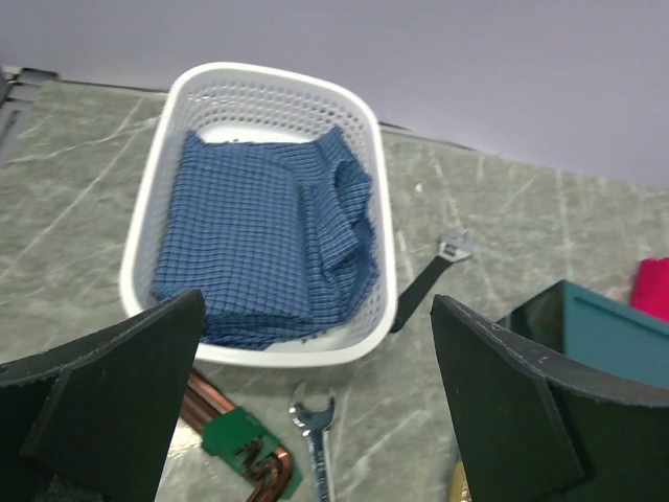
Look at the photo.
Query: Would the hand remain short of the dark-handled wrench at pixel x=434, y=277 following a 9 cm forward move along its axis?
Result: yes
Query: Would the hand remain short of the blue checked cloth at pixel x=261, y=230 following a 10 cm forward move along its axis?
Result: yes
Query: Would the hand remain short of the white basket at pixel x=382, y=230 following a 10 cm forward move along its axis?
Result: yes
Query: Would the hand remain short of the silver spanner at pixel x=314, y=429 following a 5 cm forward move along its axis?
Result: no
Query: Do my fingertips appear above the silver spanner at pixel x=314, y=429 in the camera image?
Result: yes
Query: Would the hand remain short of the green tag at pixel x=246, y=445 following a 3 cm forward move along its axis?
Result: no
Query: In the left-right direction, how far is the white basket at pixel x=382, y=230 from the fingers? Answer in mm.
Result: 54 to the right
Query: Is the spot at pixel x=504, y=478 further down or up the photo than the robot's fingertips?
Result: down
